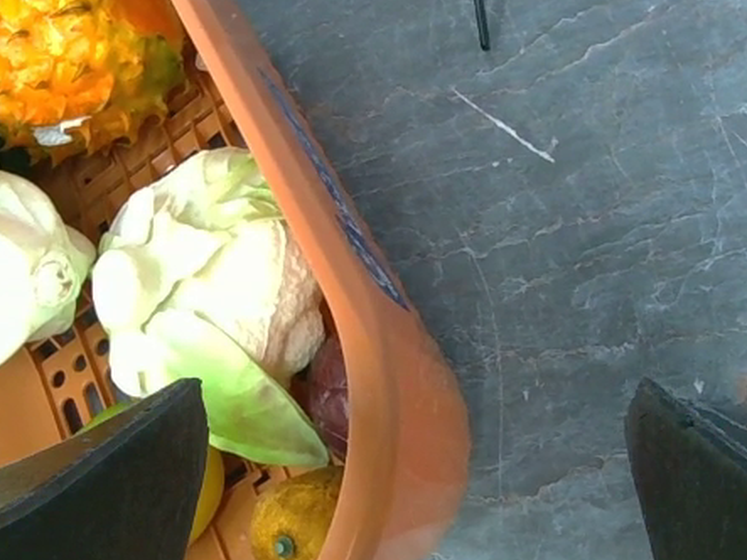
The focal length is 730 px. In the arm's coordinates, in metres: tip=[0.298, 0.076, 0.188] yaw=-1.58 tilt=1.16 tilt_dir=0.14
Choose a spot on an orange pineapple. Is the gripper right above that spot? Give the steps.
Orange pineapple: at (61, 46)
Going straight down, the gripper lands at: (555, 446)
Gap right in the image ≈ -0.189 m
Gap up in the image ≈ 0.167 m
Image right, in the arm's axes = (cos(yaw), sin(yaw)) = (cos(-1.58), sin(-1.58)) = (-0.009, -1.000)
Image up, in the arm's axes = (-sin(yaw), cos(yaw)) = (1.000, -0.009)
Move = gap right · image right + gap up · image up = -0.189 · (-0.009, -1.000) + 0.167 · (1.000, -0.009) = (0.169, 0.187) m
New position = tip + move = (0.298, 0.076) + (0.169, 0.187) = (0.467, 0.263) m
Length of the move = √(0.169² + 0.187²) = 0.252 m
Lined up (within 0.02 m)? 0.252 ≥ 0.02, so no
